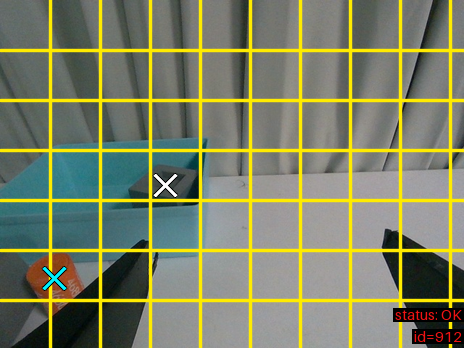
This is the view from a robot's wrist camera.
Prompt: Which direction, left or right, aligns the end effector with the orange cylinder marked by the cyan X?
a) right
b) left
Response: b

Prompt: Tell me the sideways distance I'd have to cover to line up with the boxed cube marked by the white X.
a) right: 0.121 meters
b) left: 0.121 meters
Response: b

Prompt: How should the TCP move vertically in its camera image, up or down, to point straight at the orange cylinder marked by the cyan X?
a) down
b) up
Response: a

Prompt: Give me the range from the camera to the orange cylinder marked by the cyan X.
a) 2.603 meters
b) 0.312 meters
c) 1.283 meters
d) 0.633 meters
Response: b

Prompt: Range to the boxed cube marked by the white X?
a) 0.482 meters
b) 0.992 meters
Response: a

